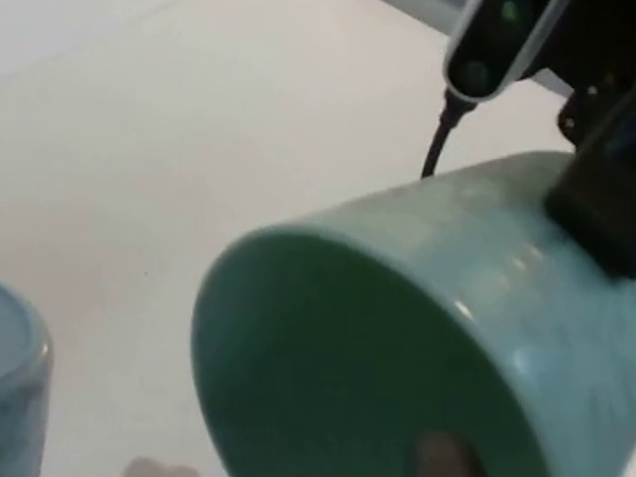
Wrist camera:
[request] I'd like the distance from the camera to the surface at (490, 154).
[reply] approx. 910 millimetres
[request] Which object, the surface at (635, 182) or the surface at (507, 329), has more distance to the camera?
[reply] the surface at (635, 182)
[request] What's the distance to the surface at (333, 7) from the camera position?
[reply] approx. 1052 millimetres
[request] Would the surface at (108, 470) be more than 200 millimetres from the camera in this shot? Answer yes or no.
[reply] yes
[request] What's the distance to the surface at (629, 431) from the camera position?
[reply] approx. 207 millimetres
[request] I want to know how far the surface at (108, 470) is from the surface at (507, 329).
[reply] approx. 343 millimetres
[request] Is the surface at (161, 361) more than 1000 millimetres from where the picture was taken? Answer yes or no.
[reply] no
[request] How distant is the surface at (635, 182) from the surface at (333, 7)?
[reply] approx. 855 millimetres
